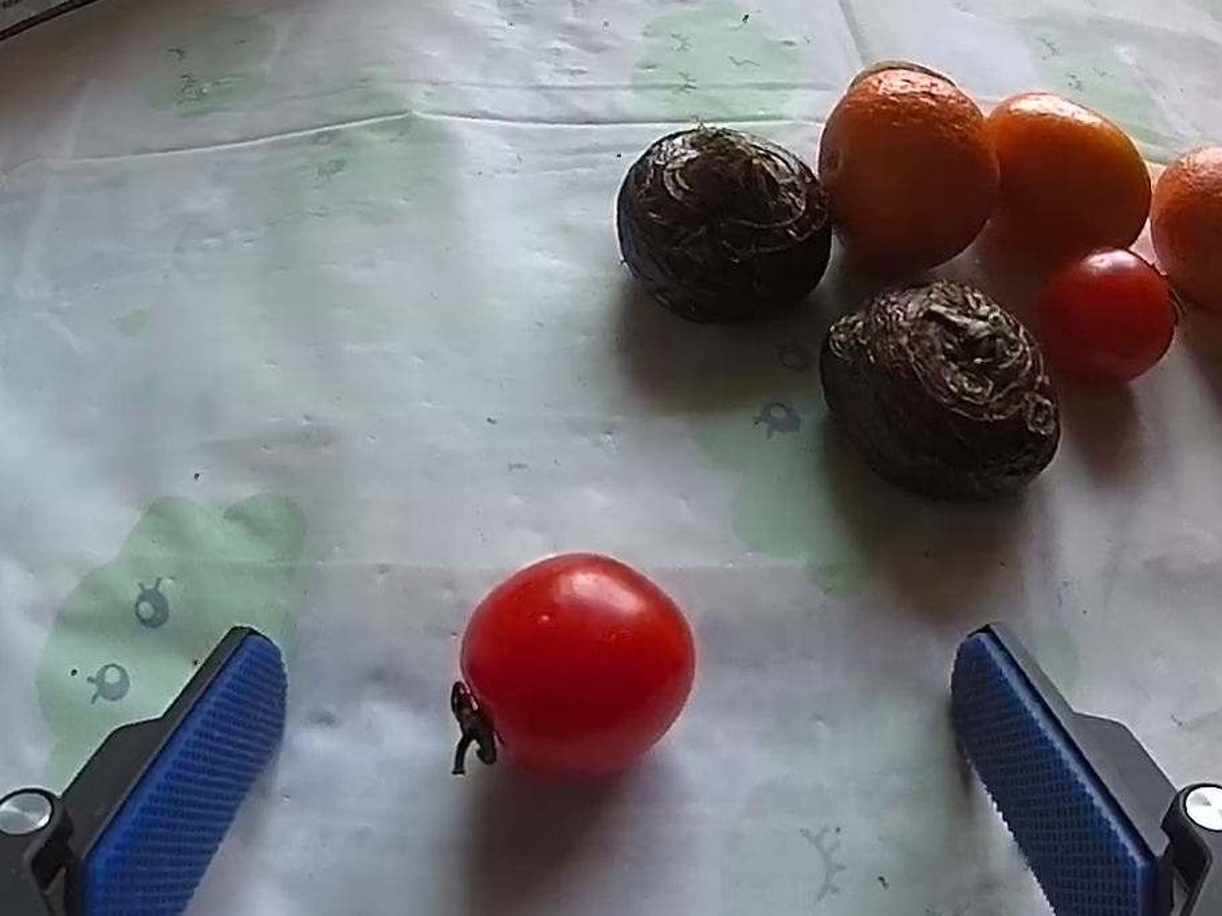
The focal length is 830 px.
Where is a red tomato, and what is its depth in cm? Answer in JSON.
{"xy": [577, 663], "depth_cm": 9.1}
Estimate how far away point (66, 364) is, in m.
0.149
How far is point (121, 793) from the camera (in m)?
0.070
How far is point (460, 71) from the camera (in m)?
0.206
